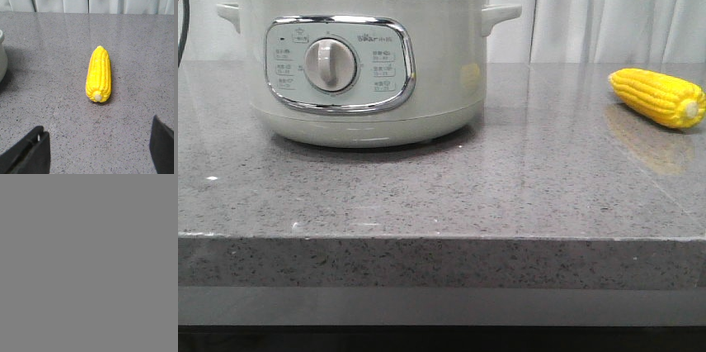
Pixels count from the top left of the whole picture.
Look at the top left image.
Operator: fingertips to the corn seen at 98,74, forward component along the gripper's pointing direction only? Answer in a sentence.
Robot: The gripper's remaining advance to be level with the corn seen at 98,74 is 274 millimetres.
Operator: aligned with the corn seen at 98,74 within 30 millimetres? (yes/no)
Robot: no
